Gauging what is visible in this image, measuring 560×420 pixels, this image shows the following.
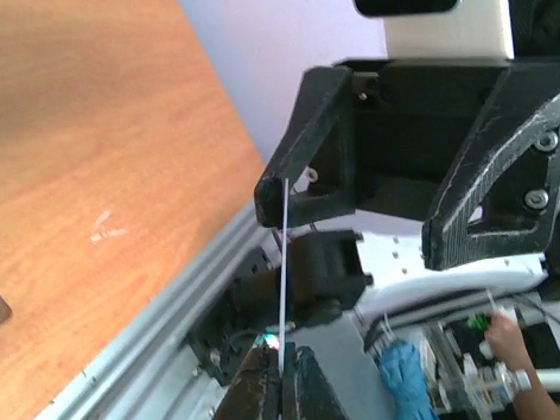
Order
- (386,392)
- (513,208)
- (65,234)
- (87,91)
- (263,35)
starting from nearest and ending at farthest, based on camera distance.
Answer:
(513,208), (65,234), (87,91), (263,35), (386,392)

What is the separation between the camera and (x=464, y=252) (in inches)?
5.15

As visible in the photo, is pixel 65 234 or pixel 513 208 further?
pixel 65 234

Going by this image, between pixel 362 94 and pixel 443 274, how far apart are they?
30.2cm

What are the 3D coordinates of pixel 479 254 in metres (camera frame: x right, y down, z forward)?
(0.060, 0.013, 0.140)

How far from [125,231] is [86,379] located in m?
0.133

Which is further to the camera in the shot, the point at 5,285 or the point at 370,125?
the point at 5,285

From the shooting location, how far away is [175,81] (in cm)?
58.9

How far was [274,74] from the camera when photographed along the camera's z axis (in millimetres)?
718

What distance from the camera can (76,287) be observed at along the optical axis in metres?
0.352

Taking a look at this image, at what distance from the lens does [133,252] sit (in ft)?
1.373

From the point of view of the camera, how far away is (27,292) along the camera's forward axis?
31.7 centimetres

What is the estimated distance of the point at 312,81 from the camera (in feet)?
0.625

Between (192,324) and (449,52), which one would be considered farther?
(192,324)

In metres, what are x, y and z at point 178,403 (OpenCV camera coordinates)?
(-0.087, 0.166, 0.397)

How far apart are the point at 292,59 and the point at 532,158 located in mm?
592

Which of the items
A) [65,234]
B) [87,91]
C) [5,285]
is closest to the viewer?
[5,285]

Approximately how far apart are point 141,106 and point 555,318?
0.678 meters

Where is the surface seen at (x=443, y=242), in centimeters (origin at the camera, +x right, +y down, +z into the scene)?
(4.2, 0.8, 11.9)

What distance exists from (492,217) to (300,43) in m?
0.586

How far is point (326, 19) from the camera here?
67.4 cm

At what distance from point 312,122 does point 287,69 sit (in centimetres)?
57.0

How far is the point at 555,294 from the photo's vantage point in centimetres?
46.6
